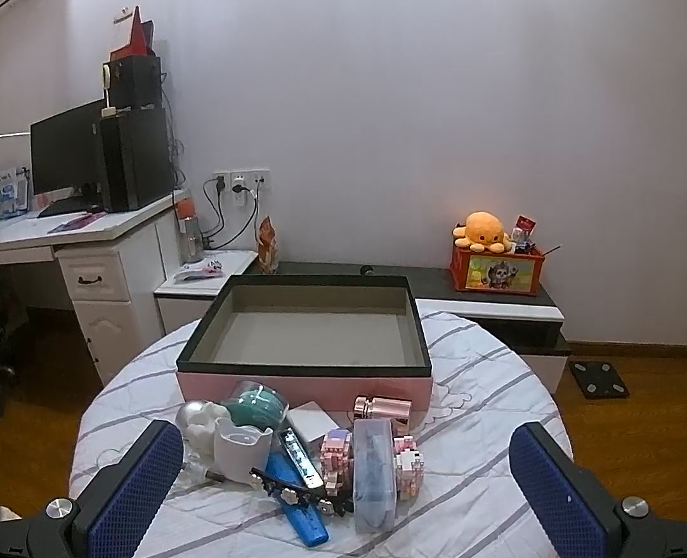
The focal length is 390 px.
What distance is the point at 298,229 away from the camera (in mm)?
1562

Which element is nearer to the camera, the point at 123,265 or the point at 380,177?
the point at 123,265

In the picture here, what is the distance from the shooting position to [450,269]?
154.4 cm

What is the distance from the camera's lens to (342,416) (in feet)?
1.31

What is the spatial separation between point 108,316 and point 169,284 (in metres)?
0.26

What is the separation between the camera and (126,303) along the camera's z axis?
1.17 metres

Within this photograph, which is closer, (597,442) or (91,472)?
(91,472)

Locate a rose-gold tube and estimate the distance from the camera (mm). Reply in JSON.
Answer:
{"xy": [383, 407], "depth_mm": 361}

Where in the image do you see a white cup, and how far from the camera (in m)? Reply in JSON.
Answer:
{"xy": [240, 448], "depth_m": 0.304}

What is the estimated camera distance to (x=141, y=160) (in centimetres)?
124.6

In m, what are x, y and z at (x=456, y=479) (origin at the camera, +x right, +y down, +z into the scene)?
(0.105, 0.182, 0.315)

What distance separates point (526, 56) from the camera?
1184 mm

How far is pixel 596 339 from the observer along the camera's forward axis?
5.250 ft

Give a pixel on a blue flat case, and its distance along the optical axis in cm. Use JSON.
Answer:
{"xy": [309, 527], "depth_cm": 26.6}

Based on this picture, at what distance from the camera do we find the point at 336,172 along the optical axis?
1.46 m

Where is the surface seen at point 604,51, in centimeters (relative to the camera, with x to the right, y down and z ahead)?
(102.8, -94.1, 110.7)

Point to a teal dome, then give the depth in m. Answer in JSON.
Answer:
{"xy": [256, 410], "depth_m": 0.350}

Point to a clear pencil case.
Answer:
(375,473)

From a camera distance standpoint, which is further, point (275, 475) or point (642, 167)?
point (642, 167)

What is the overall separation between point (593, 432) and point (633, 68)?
1.49 metres

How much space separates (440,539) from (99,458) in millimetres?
342

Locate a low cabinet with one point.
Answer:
[484,318]

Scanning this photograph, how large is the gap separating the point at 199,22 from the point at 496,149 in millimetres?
1267
